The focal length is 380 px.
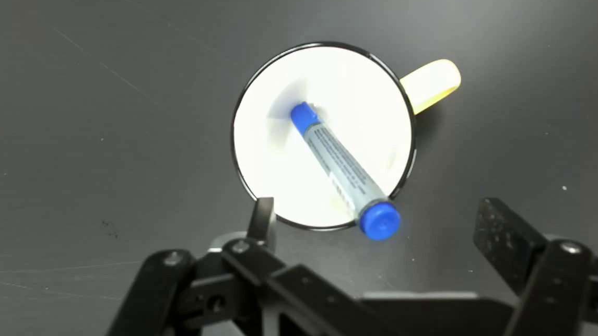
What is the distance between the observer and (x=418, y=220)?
262 mm

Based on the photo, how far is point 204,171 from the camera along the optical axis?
302 mm

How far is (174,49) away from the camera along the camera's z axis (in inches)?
12.04

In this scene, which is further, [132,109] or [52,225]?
[52,225]

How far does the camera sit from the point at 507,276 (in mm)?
136

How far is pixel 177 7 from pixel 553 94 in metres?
0.277

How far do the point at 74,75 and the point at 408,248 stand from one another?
0.306 m

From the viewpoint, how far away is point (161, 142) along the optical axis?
0.311 metres

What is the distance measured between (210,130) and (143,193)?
0.258 feet

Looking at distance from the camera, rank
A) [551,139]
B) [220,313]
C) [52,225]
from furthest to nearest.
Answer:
1. [52,225]
2. [551,139]
3. [220,313]

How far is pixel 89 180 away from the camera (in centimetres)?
33.0

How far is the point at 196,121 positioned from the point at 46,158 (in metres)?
0.148

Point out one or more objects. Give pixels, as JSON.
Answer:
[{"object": "marker", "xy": [344, 168]}]

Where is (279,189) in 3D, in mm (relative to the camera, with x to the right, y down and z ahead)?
(-10, 11, 198)

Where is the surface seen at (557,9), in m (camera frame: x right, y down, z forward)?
(0.162, -0.100, 0.237)

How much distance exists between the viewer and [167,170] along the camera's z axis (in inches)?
12.22

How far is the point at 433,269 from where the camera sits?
0.854ft

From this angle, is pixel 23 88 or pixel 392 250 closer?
pixel 392 250
